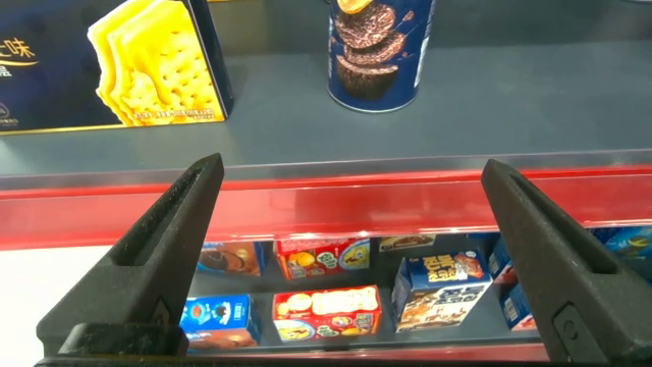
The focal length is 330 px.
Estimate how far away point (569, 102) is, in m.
0.240
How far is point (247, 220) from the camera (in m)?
0.218
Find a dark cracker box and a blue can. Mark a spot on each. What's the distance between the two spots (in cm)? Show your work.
Dark cracker box: pixel (113, 61), depth ≈ 20.3 cm
Blue can: pixel (375, 51), depth ≈ 20.7 cm
Offset across the image ≈ 16.2 cm
Depth offset = 20.7 − 20.3 = 0.4 cm
Total distance = √(offset across the image² + depth offset²) = √(16.2² + 0.4²) = 16.2 cm
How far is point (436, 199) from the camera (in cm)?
21.4
